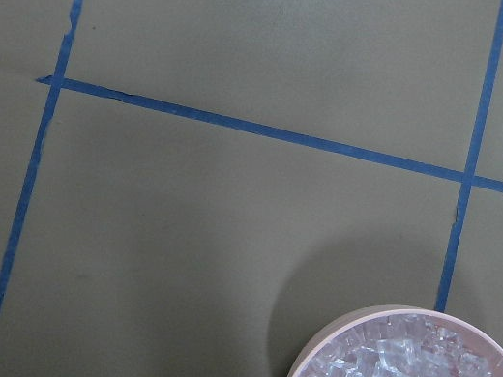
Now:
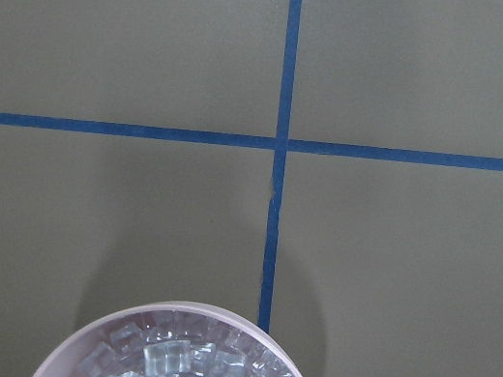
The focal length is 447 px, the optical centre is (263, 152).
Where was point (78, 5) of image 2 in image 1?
[302, 29]
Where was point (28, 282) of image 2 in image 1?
[231, 273]
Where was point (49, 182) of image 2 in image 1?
[259, 185]
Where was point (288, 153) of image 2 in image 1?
[473, 187]
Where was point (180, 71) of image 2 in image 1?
[386, 102]
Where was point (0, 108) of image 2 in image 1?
[220, 113]
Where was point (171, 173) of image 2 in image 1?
[369, 191]
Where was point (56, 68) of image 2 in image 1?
[276, 83]
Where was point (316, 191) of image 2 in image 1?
[492, 223]
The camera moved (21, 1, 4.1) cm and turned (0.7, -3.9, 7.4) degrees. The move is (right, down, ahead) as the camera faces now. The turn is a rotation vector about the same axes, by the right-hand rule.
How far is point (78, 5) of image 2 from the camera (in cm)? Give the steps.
In image 1: (302, 29)
Lens distortion: small
With the camera's turn undone = (302, 29) rotated by (-0.7, 3.9, -7.4) degrees = (317, 28)
Disparity in x = 317 - 78 = 239 px
Pixels from centre = 317 - 263 = 54 px
Depth = (focal length × move right - pixels from centre × move ahead) / disparity = (447 × 21 - 54 × 4.1) / 239 = (9387 - 221.4) / 239 = 9165.6 / 239 = 38.3 cm
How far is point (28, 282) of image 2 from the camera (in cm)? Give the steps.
In image 1: (231, 273)
Lens distortion: small
With the camera's turn undone = (231, 273) rotated by (-0.7, 3.9, -7.4) degrees = (278, 280)
Disparity in x = 278 - 28 = 250 px
Pixels from centre = 278 - 263 = 15 px
Depth = (focal length × move right - pixels from centre × move ahead) / disparity = (447 × 21 - 15 × 4.1) / 250 = (9387 - 61.5) / 250 = 9325.5 / 250 = 37.3 cm
